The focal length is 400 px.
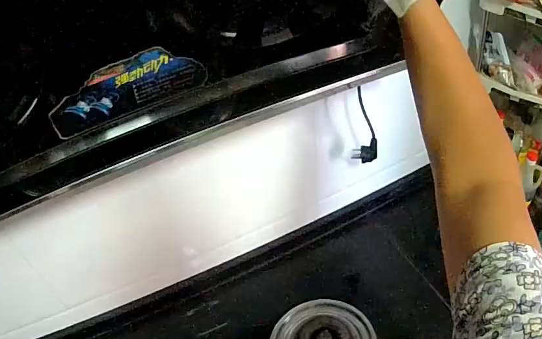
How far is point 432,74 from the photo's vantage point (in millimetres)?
306

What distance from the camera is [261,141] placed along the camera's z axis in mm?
730

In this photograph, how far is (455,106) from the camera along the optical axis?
292 mm

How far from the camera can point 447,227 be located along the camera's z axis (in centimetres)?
28.5

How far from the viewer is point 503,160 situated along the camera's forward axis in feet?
0.89

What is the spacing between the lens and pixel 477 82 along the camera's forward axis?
294 mm

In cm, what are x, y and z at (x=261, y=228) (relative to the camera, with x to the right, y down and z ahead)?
(-2.1, 12.8, 86.0)

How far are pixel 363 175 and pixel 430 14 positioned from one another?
618 mm

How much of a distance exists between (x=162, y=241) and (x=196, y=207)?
0.333 ft

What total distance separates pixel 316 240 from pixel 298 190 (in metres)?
0.18

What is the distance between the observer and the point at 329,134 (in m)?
0.82

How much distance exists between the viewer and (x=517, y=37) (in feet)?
2.72

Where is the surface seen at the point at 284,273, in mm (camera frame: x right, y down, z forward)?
(35, 262, 988)

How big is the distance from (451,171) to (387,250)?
0.80m

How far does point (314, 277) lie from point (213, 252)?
1.029ft

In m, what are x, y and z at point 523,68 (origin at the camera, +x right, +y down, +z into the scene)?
(0.609, -0.245, 0.797)

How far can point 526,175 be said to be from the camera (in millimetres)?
869
